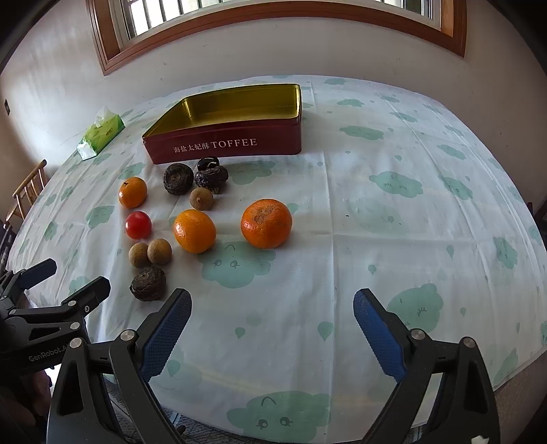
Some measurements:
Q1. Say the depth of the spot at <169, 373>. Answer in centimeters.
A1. 12.0 centimeters.

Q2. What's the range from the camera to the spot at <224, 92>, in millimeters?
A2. 335 millimeters.

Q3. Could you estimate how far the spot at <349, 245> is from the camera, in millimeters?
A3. 174 millimeters.

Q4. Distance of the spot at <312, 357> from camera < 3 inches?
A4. No.

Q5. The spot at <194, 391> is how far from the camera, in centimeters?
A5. 11.2 centimeters.

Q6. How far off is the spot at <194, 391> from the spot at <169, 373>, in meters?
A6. 0.025 meters.

